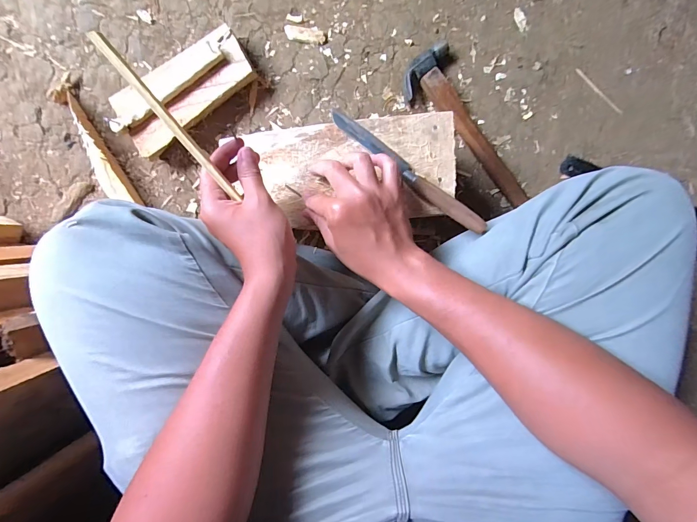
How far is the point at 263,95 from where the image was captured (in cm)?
53.2

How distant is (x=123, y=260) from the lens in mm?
320

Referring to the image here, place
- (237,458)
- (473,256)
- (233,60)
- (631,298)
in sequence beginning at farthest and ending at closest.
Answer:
(233,60) > (473,256) > (631,298) > (237,458)

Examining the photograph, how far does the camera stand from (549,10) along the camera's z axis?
0.53 metres

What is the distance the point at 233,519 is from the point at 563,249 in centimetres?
34.6

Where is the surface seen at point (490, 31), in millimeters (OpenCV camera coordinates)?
(210, -340, 529)

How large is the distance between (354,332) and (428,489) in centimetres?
18.0

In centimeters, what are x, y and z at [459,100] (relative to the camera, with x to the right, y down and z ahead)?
(15.9, -23.1, 51.3)

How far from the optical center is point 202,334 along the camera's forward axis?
0.33 m

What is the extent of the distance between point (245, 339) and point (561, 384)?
251mm

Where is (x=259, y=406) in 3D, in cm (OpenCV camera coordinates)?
(-7.5, 12.2, 30.0)

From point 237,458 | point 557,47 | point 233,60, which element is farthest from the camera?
point 557,47

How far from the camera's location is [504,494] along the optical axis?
1.026 ft

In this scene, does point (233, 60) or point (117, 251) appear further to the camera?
point (233, 60)

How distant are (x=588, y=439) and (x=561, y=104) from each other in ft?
1.57

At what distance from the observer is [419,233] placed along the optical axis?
0.55 metres

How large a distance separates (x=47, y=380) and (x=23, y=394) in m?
0.02

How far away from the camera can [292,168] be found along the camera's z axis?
418 mm

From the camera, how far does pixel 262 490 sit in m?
0.38

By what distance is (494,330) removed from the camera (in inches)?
11.73

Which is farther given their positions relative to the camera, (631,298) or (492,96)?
(492,96)

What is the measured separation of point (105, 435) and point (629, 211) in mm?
500

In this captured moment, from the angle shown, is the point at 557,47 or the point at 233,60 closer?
the point at 233,60
